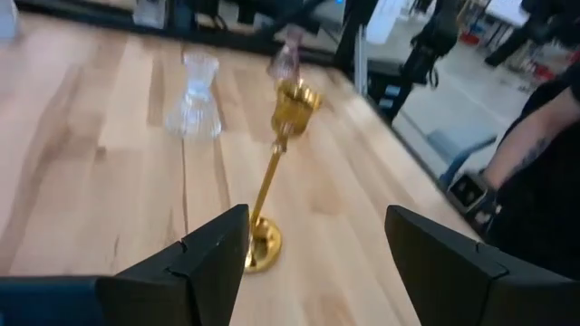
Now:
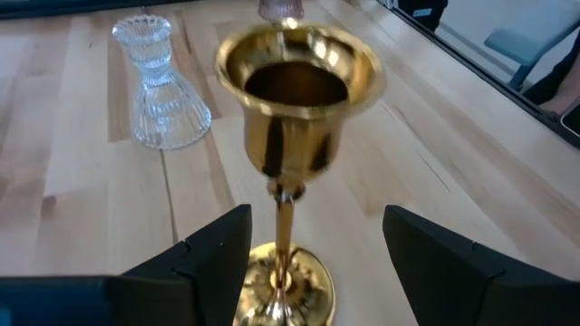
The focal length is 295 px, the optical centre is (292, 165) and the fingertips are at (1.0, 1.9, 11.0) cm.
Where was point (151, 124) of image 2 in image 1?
[180, 121]
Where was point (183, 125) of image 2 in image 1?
[202, 128]
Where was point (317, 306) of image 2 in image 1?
[268, 250]
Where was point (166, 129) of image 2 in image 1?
[189, 128]
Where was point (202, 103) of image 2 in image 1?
[217, 118]
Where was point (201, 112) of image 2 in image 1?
[216, 124]
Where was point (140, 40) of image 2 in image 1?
[197, 67]
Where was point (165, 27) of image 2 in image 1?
[214, 63]
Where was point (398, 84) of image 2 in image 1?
[355, 148]
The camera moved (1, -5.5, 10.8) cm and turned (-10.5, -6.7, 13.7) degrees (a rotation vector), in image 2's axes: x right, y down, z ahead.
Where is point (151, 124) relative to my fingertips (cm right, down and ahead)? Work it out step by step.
Same point in image 1: (180, 121)
Lens distortion: small
Without the rotation = (180, 121) rotated by (10.5, 6.7, -13.7) degrees = (201, 91)
Disparity in x = 201 - 151 = 50 px
Pixels from centre = 201 - 292 = -91 px
Depth = (focal length * move right - pixels from centre * move ahead) / disparity = (295 * 1 - (-91) * 10.8) / 50 = (295 - (-982.8)) / 50 = 1277.8 / 50 = 25.6 cm
Right of the camera = (x - centre x) * depth / focal length = (151 - 292) * 25.6 / 295 = -12.2 cm
Down from the camera = (y - centre y) * depth / focal length = (124 - 165) * 25.6 / 295 = -3.6 cm
Offset = (right, down, depth) - fingertips = (-12.2, -3.6, 25.6) - (1.0, 1.9, 11.0) = (-13.2, -5.5, 14.6) cm
Would the fingertips close on that exact spot? no
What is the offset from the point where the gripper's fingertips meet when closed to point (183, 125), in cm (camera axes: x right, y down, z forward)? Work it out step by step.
Same point in image 1: (202, 128)
Lens distortion: small
Without the rotation = (202, 128) rotated by (10.5, 6.7, -13.7) degrees = (223, 92)
Disparity in x = 223 - 183 = 40 px
Pixels from centre = 223 - 292 = -69 px
Depth = (focal length * move right - pixels from centre * move ahead) / disparity = (295 * 1 - (-69) * 10.8) / 40 = (295 - (-745.2)) / 40 = 1040.2 / 40 = 26.0 cm
Right of the camera = (x - centre x) * depth / focal length = (183 - 292) * 26.0 / 295 = -9.6 cm
Down from the camera = (y - centre y) * depth / focal length = (125 - 165) * 26.0 / 295 = -3.5 cm
Offset = (right, down, depth) - fingertips = (-9.6, -3.5, 26.0) - (1.0, 1.9, 11.0) = (-10.6, -5.4, 15.0) cm
Would the fingertips close on that exact spot? no
